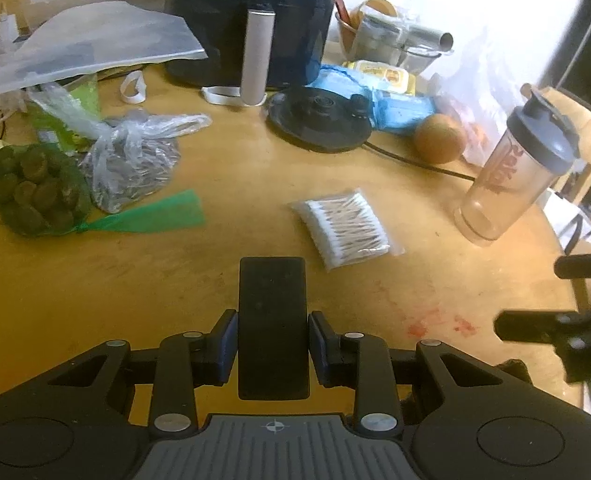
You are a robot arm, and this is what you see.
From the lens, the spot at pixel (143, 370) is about 8.6 cm away.
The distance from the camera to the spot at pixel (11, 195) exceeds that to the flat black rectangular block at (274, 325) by 7.3 cm.
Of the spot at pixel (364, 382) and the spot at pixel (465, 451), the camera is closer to the spot at pixel (465, 451).
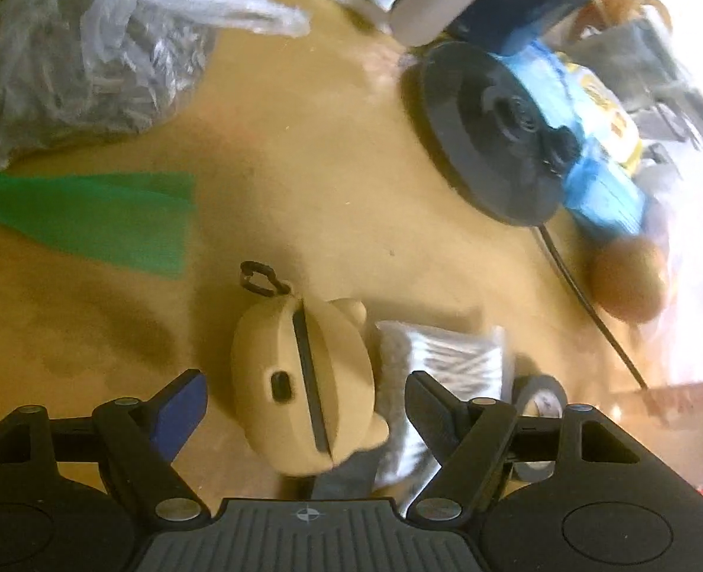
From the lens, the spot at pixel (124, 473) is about 6.6 cm away.
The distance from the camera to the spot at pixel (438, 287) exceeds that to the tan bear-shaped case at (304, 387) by 9.5 cm.
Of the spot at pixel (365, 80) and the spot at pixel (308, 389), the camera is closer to the spot at pixel (308, 389).
